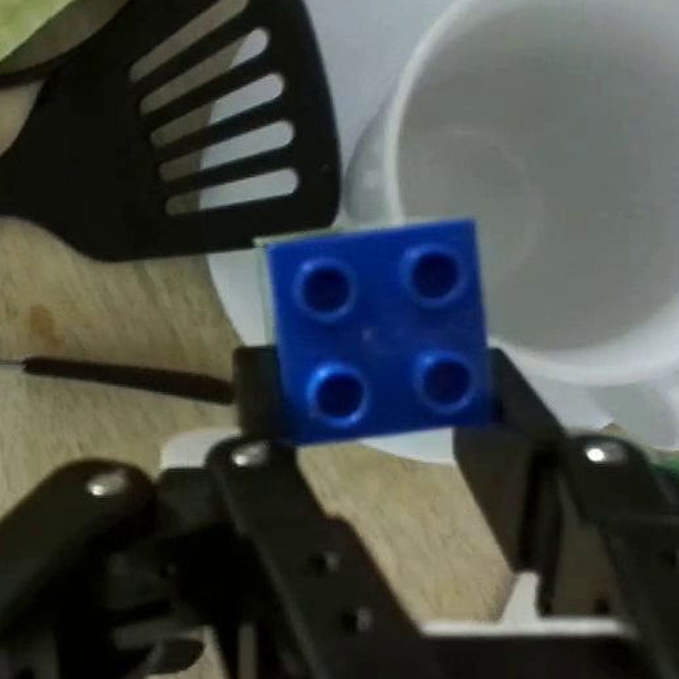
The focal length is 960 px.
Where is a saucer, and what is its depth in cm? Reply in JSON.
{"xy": [371, 1], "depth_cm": 30.7}
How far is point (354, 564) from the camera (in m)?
0.097
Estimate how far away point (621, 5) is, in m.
0.220
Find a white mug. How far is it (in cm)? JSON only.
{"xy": [610, 113], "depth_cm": 26.0}
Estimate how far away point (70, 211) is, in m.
0.310
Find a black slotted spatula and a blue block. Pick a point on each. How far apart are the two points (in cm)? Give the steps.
Black slotted spatula: pixel (97, 152), depth ≈ 30.5 cm
Blue block: pixel (379, 333), depth ≈ 14.9 cm
Difference across the image ≈ 7.9 cm
Depth difference = 30.5 - 14.9 = 15.6 cm
Total distance = √(difference across the image² + depth difference²) = √(7.9² + 15.6²) = 17.5 cm
